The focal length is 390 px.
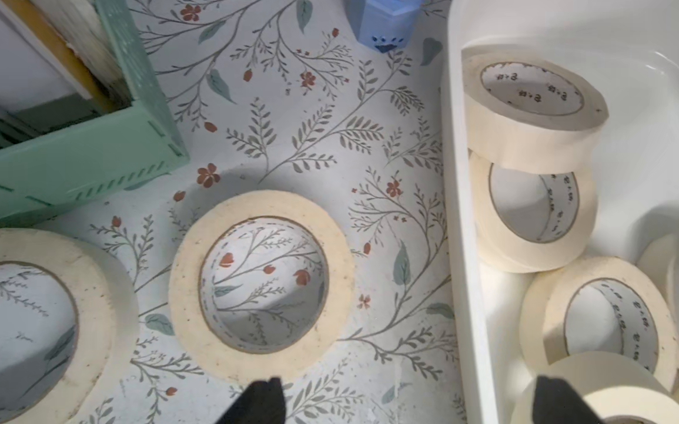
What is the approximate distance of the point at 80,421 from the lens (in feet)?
0.926

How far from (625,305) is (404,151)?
218mm

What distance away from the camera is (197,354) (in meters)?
0.259

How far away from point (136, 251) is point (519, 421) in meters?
0.285

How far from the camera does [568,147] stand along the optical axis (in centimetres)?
24.9

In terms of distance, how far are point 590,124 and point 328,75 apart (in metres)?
0.209

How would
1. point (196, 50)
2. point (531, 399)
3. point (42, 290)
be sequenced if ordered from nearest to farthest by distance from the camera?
1. point (531, 399)
2. point (42, 290)
3. point (196, 50)

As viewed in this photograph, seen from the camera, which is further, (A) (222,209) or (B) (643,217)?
(B) (643,217)

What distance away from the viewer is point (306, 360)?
0.262m

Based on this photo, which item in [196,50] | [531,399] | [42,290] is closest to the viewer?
[531,399]

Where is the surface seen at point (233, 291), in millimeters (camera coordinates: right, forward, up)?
(-72, 301, -51)

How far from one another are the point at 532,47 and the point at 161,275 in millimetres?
362

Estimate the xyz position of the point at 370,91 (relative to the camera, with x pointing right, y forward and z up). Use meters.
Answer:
(0.029, 0.336, 0.098)

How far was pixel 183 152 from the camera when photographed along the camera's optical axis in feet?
0.993

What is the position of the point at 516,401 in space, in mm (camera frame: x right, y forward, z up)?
(137, 298, -135)

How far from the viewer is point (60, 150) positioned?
0.767 ft

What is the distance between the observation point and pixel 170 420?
285 millimetres

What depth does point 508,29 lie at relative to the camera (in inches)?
12.66

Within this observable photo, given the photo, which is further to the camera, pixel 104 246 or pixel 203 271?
pixel 104 246

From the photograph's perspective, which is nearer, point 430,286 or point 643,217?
point 430,286

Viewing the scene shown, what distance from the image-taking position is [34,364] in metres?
0.287

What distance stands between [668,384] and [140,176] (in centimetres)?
41.4

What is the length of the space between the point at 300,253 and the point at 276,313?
43 millimetres
